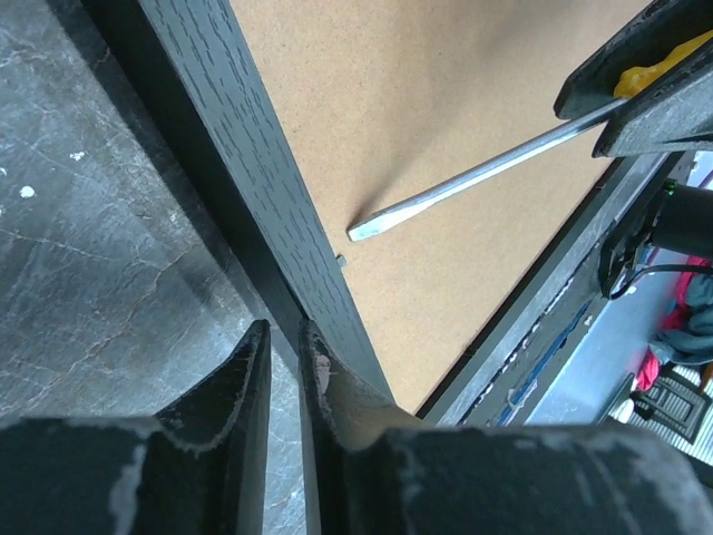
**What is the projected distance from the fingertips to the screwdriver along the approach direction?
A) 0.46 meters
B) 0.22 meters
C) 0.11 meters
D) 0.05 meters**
D

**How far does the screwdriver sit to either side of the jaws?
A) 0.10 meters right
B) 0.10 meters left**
A

